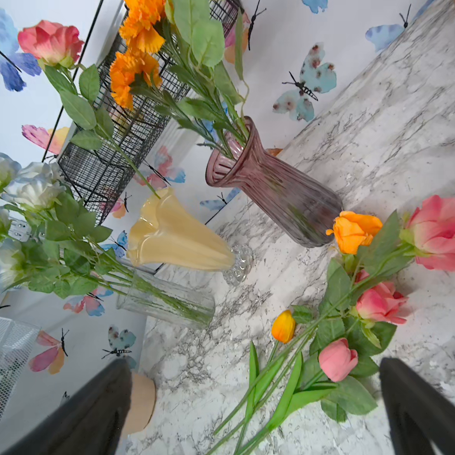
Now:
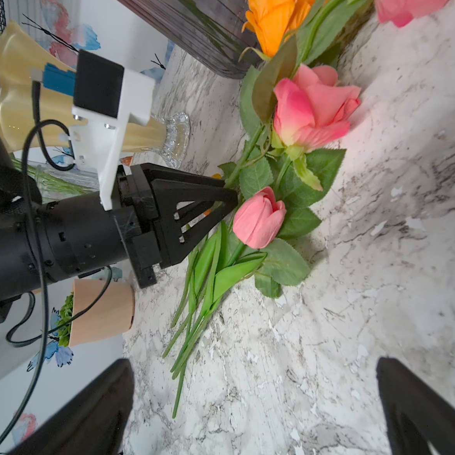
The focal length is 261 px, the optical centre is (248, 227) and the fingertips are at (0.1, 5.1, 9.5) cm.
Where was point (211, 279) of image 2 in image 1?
[284, 397]
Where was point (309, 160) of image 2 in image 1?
[372, 325]
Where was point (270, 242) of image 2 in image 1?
[344, 378]
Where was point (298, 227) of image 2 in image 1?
[362, 369]
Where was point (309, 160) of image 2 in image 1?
[372, 326]
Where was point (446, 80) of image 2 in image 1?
out of view
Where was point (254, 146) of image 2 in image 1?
[334, 309]
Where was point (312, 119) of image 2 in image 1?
[384, 311]
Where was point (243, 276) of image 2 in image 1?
[314, 399]
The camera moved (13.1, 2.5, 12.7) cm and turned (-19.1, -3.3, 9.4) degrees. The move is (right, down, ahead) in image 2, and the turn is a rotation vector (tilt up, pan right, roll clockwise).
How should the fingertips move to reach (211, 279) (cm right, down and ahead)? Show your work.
In image 1: (284, 397)
Lens distortion: small
Without the rotation = (284, 397) rotated by (19.1, 3.3, -9.4) degrees = (311, 286)
Disparity in x = 311 - 211 = 100 px
Pixels from centre = 311 - 248 = 63 px
Depth = (focal length * move right - pixels from centre * move ahead) / disparity = (261 * 13.1 - 63 * 12.7) / 100 = (3419.1 - 800.1) / 100 = 2619 / 100 = 26.2 cm
Right of the camera ≈ -3.7 cm
Down from the camera ≈ 4.9 cm
Offset = (right, down, depth) - fingertips = (-3.7, 4.9, 26.2) - (0.1, 5.1, 9.5) = (-3.8, -0.2, 16.7) cm
Would the fingertips close on that exact spot? no
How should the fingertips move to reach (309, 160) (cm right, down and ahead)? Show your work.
In image 1: (372, 325)
Lens distortion: small
Without the rotation = (372, 325) rotated by (19.1, 3.3, -9.4) degrees = (391, 214)
Disparity in x = 391 - 309 = 82 px
Pixels from centre = 391 - 248 = 143 px
Depth = (focal length * move right - pixels from centre * move ahead) / disparity = (261 * 13.1 - 143 * 12.7) / 82 = (3419.1 - 1816.1) / 82 = 1603 / 82 = 19.5 cm
Right of the camera ≈ 4.6 cm
Down from the camera ≈ -4.7 cm
Offset = (right, down, depth) - fingertips = (4.6, -4.7, 19.5) - (0.1, 5.1, 9.5) = (4.5, -9.8, 10.0) cm
Would the fingertips close on that exact spot? no
